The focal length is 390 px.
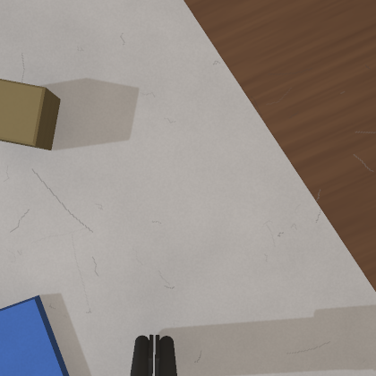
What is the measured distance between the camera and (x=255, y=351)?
0.142 metres

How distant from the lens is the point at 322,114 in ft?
0.470

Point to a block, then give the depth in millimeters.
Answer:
(19, 114), 119 millimeters

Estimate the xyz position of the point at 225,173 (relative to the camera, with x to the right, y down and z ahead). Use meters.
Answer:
(0.013, -0.005, 0.141)

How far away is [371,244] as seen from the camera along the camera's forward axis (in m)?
0.144

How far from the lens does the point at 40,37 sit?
0.138 m

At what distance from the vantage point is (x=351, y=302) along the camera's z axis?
144mm

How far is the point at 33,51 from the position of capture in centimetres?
13.8

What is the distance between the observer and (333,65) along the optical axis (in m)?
0.143

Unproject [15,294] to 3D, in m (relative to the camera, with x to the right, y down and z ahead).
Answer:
(-0.062, 0.038, 0.138)

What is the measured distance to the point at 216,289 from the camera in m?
0.141
